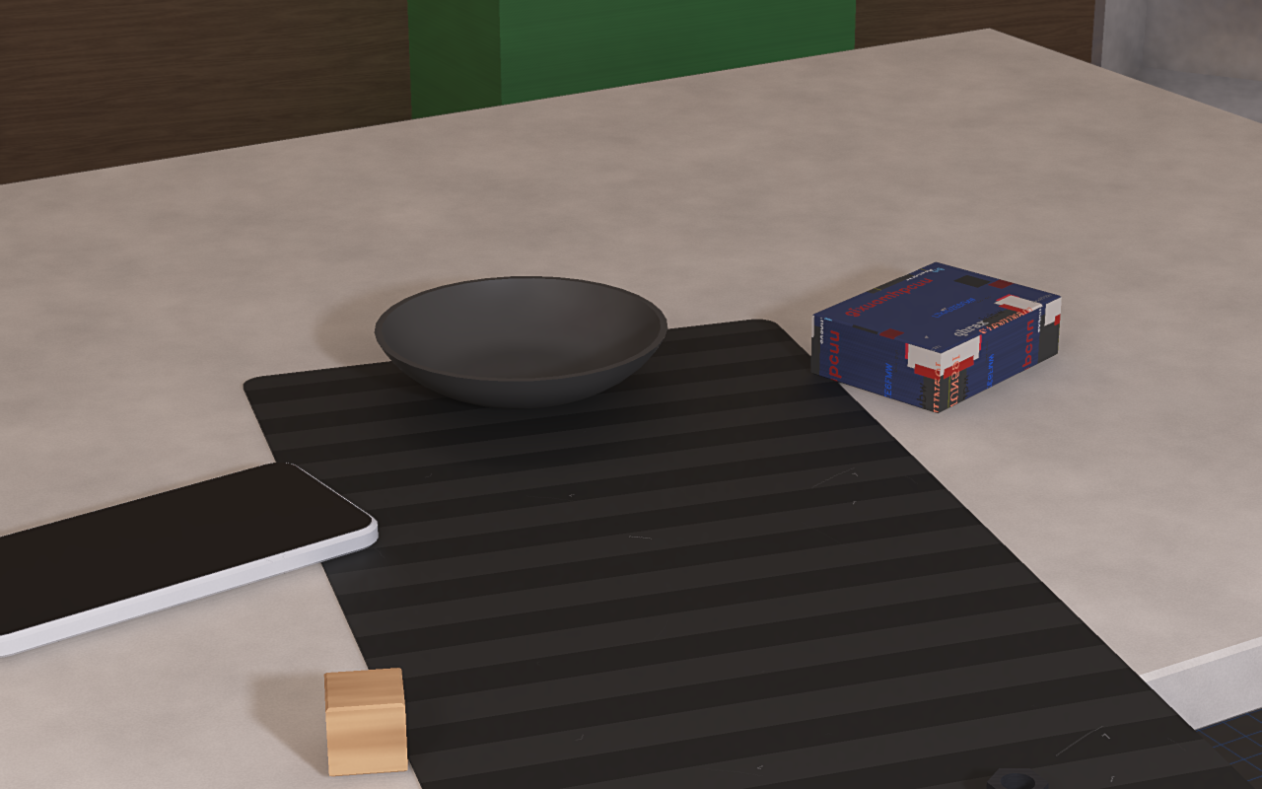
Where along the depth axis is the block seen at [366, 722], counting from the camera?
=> The block seen at [366, 722] sits about 76.7 cm away.
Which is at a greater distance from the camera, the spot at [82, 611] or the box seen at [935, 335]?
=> It's the box seen at [935, 335].
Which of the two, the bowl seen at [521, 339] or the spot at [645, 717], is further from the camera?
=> The bowl seen at [521, 339] lies farther out.
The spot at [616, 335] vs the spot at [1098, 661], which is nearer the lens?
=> The spot at [1098, 661], by the look of it.
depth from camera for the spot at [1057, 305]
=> Depth: 108.5 cm.
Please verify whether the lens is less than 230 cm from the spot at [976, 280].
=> Yes
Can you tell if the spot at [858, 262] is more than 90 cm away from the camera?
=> Yes
